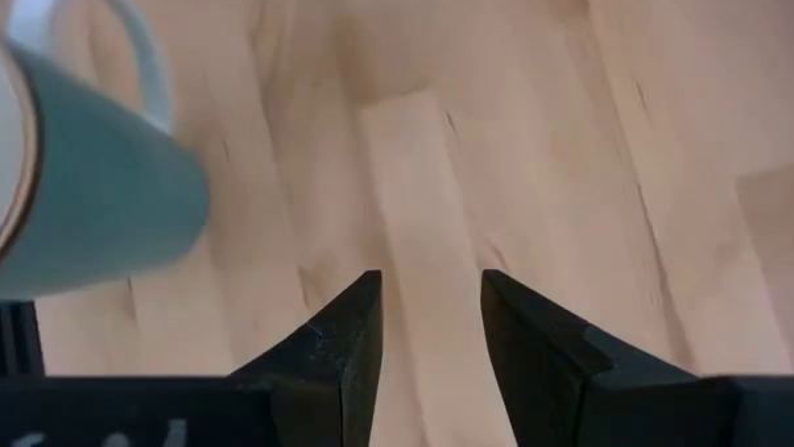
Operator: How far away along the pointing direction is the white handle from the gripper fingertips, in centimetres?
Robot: 5.4 centimeters
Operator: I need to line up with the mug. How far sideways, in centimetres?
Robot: 11.0 centimeters left
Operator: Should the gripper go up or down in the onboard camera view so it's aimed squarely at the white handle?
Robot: Up
